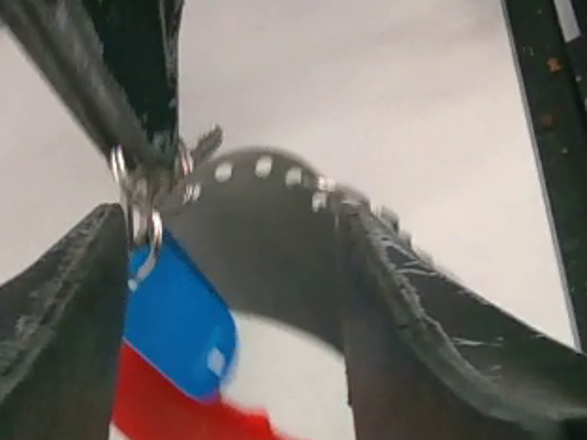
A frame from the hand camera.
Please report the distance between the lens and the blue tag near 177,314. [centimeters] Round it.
17 cm
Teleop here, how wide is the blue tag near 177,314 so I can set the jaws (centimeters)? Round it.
2 cm
